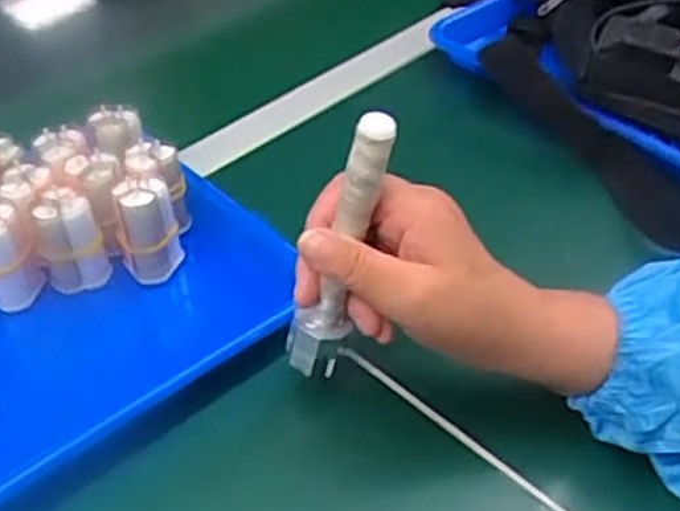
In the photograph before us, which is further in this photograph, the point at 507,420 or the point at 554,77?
the point at 554,77

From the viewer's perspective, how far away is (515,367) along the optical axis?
1.298 feet

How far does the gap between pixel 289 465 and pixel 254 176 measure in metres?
0.25

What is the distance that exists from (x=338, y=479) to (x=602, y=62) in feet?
1.17

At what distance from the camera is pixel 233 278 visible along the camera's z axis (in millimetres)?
524

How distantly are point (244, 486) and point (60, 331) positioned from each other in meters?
0.16

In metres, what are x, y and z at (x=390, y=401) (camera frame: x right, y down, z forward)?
(0.028, 0.082, 0.453)

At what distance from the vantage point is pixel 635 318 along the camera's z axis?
1.312 feet

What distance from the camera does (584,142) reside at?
614 mm

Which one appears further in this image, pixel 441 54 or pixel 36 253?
pixel 441 54

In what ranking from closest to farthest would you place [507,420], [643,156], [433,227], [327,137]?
1. [433,227]
2. [507,420]
3. [643,156]
4. [327,137]

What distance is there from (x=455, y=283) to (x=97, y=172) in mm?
241

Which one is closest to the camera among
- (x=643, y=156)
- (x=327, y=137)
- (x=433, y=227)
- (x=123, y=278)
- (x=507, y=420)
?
(x=433, y=227)

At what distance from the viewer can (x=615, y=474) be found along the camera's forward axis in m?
0.42

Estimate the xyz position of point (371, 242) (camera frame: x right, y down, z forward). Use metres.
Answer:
(0.015, -0.006, 0.391)

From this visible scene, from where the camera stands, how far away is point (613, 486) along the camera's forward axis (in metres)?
0.41

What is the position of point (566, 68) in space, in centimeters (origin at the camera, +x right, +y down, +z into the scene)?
(17.2, -14.3, 63.5)

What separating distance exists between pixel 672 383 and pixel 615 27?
0.34m

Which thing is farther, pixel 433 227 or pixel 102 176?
pixel 102 176

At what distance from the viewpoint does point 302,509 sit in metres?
0.47

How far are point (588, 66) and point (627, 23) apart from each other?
49 mm

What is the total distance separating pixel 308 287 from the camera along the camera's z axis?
403 millimetres

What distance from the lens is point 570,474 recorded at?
42.1 centimetres
